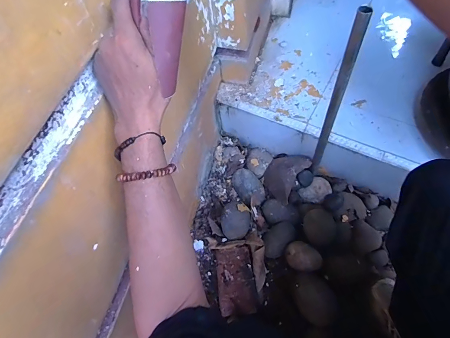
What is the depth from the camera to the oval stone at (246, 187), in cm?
91.1
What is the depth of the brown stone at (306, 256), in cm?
78.0
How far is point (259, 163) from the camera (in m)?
0.949
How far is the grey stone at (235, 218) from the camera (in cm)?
82.6
